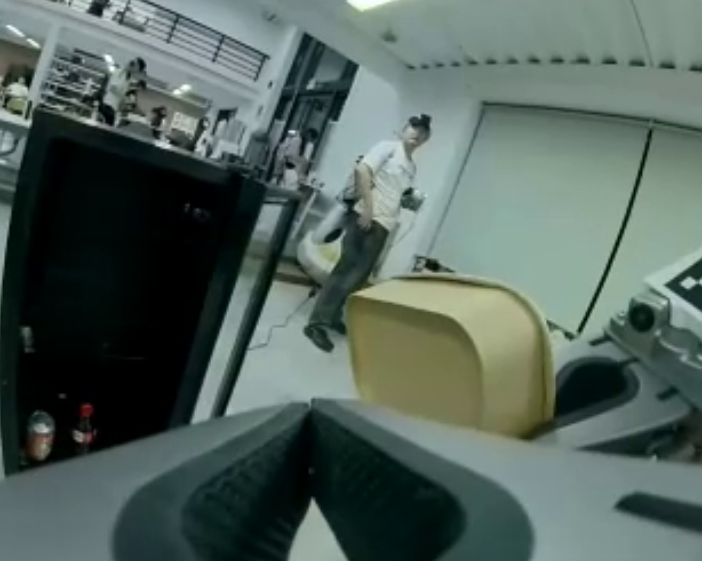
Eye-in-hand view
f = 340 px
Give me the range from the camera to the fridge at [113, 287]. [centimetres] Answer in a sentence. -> From where the picture was taken, the fridge at [113, 287] is about 61.0 cm away.
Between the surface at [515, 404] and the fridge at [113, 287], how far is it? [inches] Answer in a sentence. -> The segment joining the fridge at [113, 287] and the surface at [515, 404] has a length of 28.2 in.
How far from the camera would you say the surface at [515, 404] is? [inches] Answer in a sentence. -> Seen from the camera, the surface at [515, 404] lies at a depth of 6.9 in.
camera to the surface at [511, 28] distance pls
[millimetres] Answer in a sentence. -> The distance between the lens and the surface at [511, 28] is 2371 mm.
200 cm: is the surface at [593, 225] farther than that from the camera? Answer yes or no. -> yes
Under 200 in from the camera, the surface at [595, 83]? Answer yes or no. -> yes
